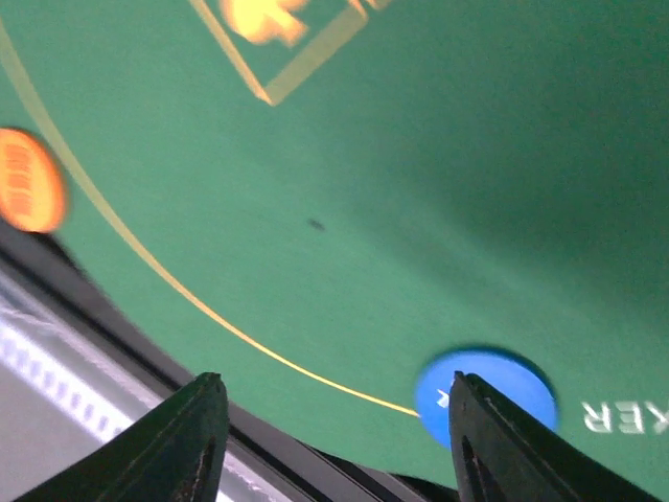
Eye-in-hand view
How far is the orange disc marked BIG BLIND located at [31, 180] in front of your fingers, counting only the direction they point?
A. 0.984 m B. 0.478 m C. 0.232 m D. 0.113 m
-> D
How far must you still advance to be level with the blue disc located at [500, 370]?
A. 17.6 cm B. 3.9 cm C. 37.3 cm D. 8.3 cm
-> B
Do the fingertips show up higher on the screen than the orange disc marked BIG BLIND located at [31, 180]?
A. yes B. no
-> B
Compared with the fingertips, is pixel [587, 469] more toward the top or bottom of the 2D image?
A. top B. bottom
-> B
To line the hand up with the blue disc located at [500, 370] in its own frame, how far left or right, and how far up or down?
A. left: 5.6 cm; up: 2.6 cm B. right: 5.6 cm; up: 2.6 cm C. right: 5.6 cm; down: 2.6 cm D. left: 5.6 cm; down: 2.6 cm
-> C
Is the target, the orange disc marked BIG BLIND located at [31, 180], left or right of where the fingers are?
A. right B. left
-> B
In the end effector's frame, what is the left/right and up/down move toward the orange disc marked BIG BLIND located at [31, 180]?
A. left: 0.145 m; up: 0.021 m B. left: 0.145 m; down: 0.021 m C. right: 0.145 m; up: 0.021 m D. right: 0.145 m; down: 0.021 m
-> A
